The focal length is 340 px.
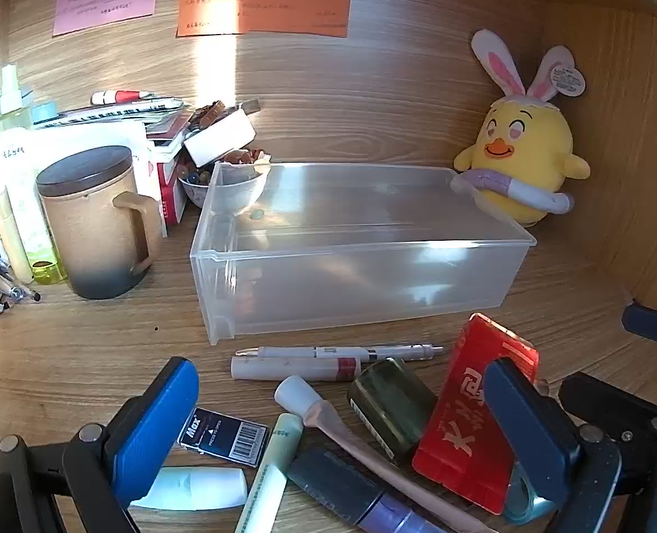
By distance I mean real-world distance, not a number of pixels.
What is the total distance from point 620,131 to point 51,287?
67.5 cm

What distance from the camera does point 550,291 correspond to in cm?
30.5

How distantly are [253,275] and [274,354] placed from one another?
5.4cm

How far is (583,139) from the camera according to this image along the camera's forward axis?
355 mm

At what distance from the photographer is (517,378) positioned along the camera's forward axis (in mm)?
86

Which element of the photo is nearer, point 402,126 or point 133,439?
point 133,439

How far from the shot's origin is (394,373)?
7.01 inches

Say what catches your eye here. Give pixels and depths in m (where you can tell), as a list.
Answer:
- lidded brown mug (98,221): 0.217 m
- red packet (475,410): 0.156 m
- pale green tube (266,494): 0.138 m
- purple-capped tube (375,499): 0.129 m
- clear plastic box (358,248)
- green glass bottle (389,410)

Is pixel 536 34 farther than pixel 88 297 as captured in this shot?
Yes

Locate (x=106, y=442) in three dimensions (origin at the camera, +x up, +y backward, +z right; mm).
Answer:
(-43, -63, -54)

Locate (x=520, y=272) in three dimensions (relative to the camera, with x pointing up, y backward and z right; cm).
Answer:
(-0.7, -33.2, 20.8)

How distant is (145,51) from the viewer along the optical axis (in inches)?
12.34

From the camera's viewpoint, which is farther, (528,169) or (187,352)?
(528,169)

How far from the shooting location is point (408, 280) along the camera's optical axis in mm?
237

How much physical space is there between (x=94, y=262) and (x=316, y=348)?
0.19 metres

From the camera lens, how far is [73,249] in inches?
8.61

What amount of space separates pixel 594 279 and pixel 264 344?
383 millimetres

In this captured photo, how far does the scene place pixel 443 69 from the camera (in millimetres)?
401
